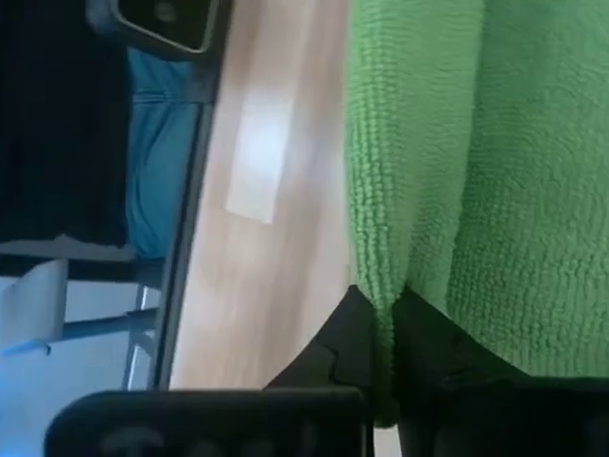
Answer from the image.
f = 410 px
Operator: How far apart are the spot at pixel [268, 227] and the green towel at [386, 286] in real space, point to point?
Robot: roughly 81 millimetres
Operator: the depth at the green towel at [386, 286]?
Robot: 100 millimetres.
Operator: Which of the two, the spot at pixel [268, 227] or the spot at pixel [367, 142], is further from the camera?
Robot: The spot at pixel [268, 227] is deeper.
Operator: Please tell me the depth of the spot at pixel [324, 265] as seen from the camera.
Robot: 152 millimetres.
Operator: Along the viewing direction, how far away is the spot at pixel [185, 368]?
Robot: 209 millimetres.
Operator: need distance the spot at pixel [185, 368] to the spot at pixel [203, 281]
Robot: Somewhere around 47 millimetres.
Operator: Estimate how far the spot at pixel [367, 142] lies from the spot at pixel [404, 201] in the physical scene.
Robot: 17 millimetres or so.
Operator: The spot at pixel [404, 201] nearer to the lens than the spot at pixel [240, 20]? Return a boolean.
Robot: True
